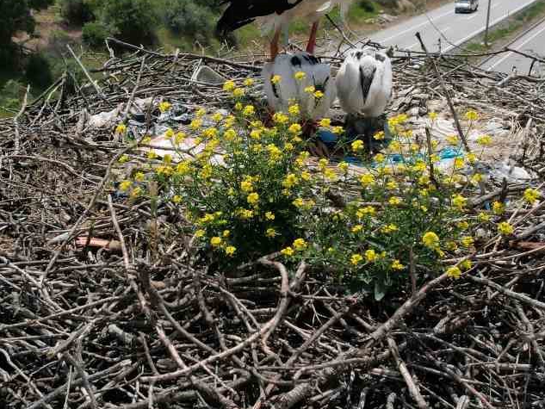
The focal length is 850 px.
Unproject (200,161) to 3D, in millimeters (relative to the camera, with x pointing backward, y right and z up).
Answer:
(-6558, -563, 332)

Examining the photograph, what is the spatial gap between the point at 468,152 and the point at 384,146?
4.66ft

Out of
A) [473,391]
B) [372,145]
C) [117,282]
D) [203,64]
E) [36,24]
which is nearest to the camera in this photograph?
[473,391]

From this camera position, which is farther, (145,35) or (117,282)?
(145,35)

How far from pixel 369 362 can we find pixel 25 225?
3214mm

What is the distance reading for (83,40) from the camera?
34233 millimetres

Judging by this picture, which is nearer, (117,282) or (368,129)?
(117,282)

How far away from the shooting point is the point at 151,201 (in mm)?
6684

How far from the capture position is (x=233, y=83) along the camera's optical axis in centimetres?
794

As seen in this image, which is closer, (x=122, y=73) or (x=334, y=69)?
(x=334, y=69)

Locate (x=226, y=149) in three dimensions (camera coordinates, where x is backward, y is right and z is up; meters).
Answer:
(-6.72, -0.37, 0.44)

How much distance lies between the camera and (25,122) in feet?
32.3

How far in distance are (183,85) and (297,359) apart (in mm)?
5624

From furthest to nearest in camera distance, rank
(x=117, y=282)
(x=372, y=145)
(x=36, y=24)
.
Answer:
(x=36, y=24) > (x=372, y=145) > (x=117, y=282)

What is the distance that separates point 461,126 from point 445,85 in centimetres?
105

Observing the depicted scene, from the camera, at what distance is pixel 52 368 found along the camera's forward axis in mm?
5396

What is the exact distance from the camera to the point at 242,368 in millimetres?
5156

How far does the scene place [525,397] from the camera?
17.5 feet

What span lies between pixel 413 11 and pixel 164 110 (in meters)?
44.8

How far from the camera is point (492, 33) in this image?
4449 centimetres

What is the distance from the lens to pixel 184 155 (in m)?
7.61

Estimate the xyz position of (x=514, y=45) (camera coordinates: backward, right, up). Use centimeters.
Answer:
(-4336, 1202, 796)

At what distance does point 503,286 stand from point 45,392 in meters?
3.10
